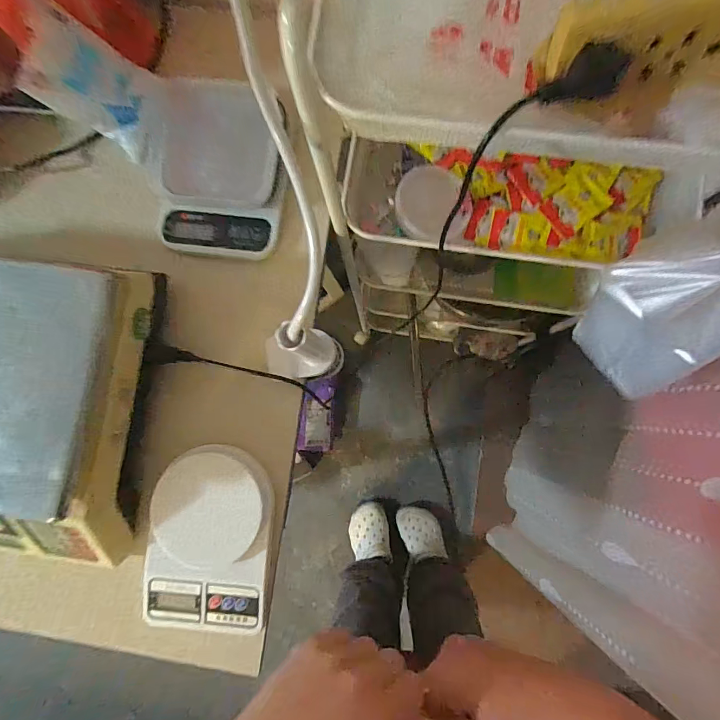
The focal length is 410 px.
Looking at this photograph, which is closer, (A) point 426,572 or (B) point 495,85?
(B) point 495,85

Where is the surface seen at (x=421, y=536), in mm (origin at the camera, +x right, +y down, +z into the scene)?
(171, 488, 1143)

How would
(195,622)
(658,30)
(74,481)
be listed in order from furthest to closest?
(195,622)
(74,481)
(658,30)

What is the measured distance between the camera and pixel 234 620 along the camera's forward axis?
446 mm

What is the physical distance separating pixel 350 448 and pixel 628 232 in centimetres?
90.1

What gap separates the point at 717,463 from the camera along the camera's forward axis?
544mm

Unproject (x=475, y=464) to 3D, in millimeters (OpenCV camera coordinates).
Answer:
(333, 300, 1191)

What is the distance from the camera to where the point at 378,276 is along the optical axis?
73.3 centimetres

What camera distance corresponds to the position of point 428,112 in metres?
0.28

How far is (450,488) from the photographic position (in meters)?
1.20

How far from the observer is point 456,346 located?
1105 mm

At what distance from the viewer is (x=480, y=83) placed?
293 mm

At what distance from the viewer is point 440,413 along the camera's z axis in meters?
1.23

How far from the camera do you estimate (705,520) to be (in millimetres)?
541

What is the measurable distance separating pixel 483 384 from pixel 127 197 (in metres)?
0.96

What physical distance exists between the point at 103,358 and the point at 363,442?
0.92 m

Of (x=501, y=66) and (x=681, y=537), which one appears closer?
(x=501, y=66)

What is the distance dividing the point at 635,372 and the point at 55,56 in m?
0.76

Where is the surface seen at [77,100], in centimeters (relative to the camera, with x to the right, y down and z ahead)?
(-32.1, -29.5, 47.1)

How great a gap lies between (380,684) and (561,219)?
51.4 cm

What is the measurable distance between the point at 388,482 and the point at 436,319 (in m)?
0.50

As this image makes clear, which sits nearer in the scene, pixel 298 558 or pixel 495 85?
pixel 495 85

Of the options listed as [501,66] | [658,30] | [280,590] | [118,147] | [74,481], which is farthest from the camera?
[280,590]
